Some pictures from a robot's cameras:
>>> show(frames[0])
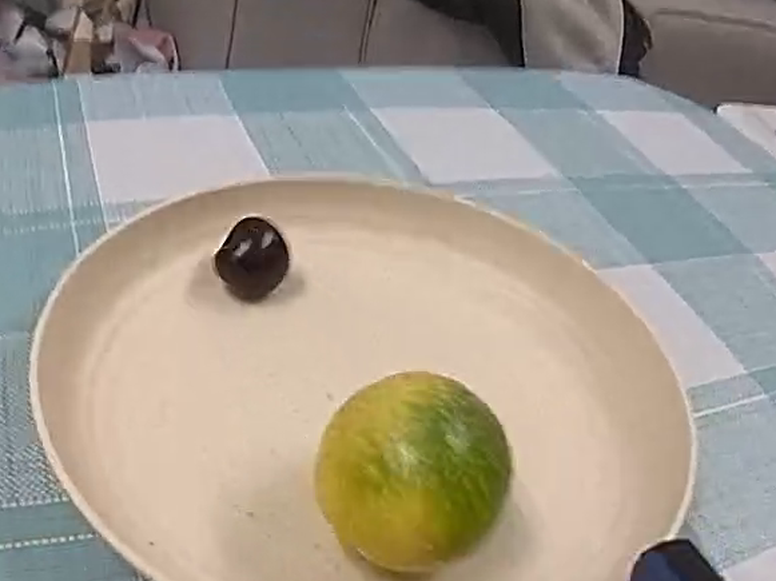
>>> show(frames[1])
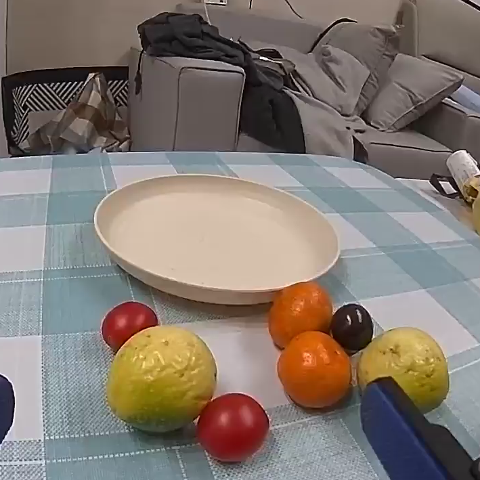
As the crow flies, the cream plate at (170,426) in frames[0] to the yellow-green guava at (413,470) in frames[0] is 8.2 centimeters.
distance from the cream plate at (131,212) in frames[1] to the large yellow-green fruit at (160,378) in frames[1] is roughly 22.0 centimeters
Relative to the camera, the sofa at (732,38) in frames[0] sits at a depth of 115.3 centimeters.
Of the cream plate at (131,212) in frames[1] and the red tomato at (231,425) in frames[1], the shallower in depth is the red tomato.
